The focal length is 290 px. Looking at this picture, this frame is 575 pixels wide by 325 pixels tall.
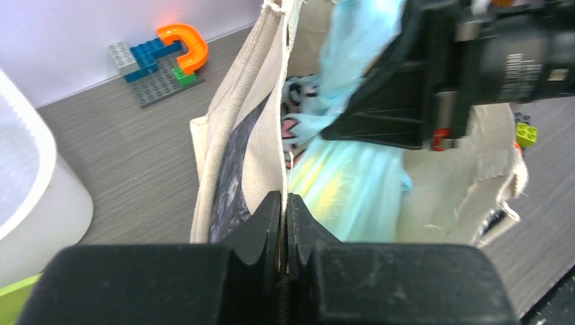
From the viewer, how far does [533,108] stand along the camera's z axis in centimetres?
56.9

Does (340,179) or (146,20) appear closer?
(340,179)

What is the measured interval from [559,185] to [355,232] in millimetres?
483

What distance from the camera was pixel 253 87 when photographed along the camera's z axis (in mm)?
194

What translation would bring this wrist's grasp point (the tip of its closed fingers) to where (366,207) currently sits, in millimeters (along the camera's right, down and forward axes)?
(66, 17, 83)

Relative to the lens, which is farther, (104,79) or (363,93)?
(104,79)

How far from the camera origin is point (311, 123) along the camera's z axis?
24.3 cm

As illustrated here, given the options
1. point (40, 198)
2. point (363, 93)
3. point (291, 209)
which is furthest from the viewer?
point (40, 198)

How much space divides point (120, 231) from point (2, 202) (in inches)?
7.55

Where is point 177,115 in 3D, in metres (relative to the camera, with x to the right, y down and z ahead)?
(-0.199, -0.087, 0.532)

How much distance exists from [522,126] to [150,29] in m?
0.71

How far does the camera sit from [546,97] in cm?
17.3

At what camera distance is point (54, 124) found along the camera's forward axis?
1.677 feet

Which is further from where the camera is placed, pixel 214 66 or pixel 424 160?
pixel 214 66

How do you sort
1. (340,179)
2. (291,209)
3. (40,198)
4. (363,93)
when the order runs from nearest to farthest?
(291,209) → (363,93) → (340,179) → (40,198)

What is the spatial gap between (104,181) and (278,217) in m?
0.46

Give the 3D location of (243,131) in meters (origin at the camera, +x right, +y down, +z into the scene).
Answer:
(-0.029, -0.021, 0.195)

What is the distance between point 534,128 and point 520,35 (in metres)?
0.47

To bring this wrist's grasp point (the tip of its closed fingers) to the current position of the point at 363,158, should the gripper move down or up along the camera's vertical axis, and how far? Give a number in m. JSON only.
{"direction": "up", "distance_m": 0.022}

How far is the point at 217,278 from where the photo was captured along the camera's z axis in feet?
0.12

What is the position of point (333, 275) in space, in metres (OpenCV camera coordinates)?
(0.006, 0.014, 0.036)

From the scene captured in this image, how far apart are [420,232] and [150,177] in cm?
40.2

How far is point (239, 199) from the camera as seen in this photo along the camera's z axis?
0.17 meters

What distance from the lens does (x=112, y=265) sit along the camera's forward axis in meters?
0.03

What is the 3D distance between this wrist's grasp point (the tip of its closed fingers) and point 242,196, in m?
0.03

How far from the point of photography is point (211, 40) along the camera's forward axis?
2.079 ft

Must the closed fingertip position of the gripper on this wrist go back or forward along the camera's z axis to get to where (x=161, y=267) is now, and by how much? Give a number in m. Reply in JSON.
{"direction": "back", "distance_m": 0.117}
